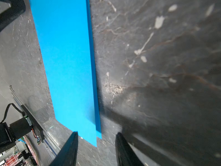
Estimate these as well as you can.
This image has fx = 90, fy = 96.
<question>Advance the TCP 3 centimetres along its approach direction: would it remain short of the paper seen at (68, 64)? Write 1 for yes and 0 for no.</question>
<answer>1</answer>
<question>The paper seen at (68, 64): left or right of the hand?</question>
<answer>left</answer>
